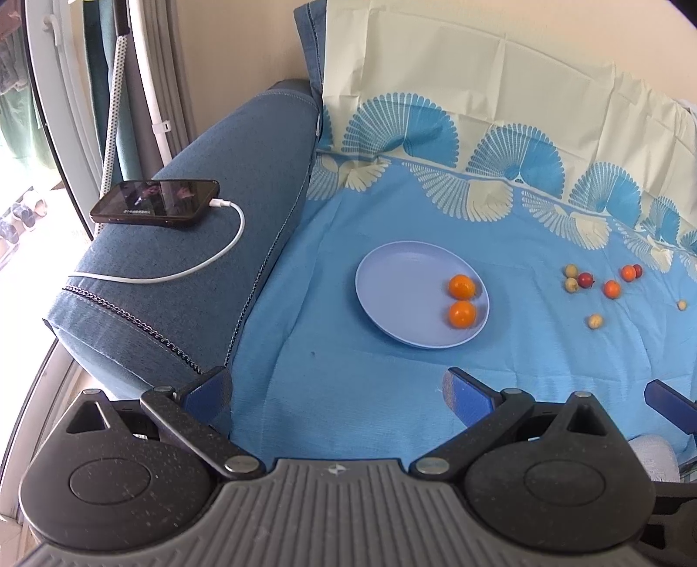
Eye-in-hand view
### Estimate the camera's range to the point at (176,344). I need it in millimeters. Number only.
247

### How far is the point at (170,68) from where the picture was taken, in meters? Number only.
0.670

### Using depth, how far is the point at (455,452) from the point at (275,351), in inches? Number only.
12.9

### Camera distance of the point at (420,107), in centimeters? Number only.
58.5

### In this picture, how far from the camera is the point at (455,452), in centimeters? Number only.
6.4

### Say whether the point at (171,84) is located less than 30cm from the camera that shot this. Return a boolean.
False

